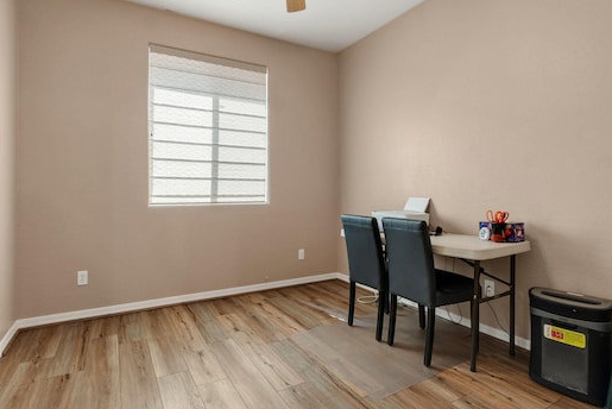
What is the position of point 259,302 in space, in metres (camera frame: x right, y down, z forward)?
(-0.45, 0.94, 3.36)

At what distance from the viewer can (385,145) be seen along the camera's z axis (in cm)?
353

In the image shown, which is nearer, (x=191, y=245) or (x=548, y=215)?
(x=548, y=215)

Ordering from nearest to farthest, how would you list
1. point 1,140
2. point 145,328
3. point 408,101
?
point 1,140 → point 145,328 → point 408,101

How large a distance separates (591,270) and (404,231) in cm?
109

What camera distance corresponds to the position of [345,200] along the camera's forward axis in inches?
163

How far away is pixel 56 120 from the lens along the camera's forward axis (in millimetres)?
2744

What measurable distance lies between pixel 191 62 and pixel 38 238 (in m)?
2.05

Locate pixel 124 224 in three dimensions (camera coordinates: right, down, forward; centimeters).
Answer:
(-162, 17, 304)

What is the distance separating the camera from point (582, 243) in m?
2.13

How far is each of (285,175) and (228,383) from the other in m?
2.33

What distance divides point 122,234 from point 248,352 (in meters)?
1.59

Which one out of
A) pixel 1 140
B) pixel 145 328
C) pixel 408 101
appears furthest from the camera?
pixel 408 101

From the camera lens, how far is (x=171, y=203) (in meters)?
3.27

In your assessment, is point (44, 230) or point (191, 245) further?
point (191, 245)

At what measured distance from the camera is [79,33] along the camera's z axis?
2.79m

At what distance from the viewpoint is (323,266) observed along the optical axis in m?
4.19

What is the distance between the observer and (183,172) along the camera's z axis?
3331 mm

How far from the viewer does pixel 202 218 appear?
3405mm

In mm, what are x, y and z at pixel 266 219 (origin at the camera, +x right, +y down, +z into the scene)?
(-435, 157, 3774)

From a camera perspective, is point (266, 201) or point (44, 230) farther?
point (266, 201)

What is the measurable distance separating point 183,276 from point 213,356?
1.20 m

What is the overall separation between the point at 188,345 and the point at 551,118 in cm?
289
